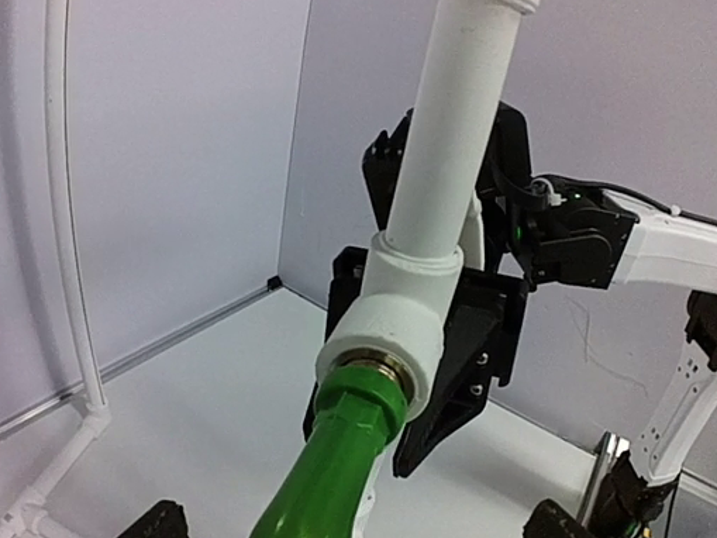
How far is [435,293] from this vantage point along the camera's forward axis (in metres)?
0.16

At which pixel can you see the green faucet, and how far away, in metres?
(323, 502), 0.101 metres

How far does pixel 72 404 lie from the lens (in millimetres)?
636

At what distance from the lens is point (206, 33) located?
2.120 ft

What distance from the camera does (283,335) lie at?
0.88 m

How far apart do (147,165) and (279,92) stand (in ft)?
0.97

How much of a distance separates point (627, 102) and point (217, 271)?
75.2cm

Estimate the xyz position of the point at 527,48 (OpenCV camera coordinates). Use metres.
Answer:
(0.239, -0.314, 0.605)

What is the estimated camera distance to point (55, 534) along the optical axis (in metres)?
0.45

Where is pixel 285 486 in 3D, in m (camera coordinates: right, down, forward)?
(-0.018, 0.052, 0.106)

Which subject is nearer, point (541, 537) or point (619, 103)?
point (541, 537)

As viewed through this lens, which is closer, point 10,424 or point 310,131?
point 10,424

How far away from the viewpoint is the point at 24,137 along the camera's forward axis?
0.48m

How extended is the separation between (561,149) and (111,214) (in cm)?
65.8

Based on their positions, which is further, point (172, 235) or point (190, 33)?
point (172, 235)

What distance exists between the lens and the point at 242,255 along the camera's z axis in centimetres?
94.1

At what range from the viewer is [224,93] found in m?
0.73

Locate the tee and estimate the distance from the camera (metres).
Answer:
[393, 324], 0.149 metres

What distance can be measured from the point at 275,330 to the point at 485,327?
0.72 meters
